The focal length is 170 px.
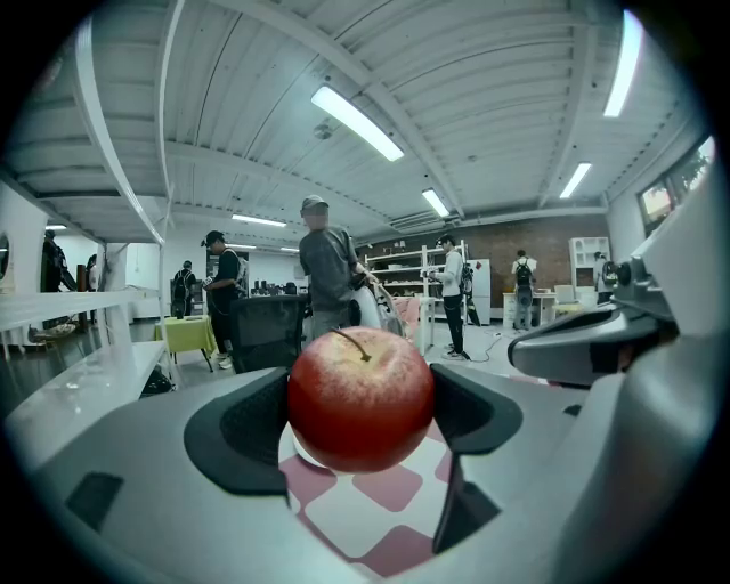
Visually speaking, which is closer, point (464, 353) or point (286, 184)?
point (464, 353)

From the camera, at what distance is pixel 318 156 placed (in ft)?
6.699

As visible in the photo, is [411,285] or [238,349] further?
[411,285]

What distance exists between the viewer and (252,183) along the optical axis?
2.357m

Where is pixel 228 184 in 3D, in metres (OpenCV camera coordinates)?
(-2.303, -1.775, 2.220)

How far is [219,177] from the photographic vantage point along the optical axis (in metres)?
1.973

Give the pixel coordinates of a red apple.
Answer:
[362, 397]

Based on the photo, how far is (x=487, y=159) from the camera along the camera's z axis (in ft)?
6.272

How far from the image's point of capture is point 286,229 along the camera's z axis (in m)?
4.558

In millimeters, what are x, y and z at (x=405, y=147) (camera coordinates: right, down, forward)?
(563, -1897, 1910)

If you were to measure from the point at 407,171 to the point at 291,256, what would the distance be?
4312mm

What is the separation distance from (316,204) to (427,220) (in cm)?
378.9

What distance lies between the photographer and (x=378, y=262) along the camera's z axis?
17.672ft

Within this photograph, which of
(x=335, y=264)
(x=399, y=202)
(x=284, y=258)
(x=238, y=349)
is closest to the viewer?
(x=238, y=349)

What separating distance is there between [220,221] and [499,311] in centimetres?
721.2

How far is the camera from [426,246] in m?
4.302

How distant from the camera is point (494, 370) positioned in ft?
5.399

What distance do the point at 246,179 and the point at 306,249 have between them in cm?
227.3
